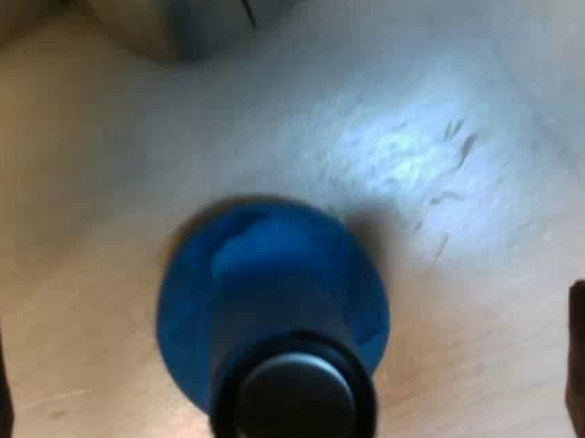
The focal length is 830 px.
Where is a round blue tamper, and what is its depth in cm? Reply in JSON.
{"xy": [273, 331], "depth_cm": 12.7}
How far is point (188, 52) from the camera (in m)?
0.161
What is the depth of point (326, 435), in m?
0.123
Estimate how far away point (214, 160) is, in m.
0.187
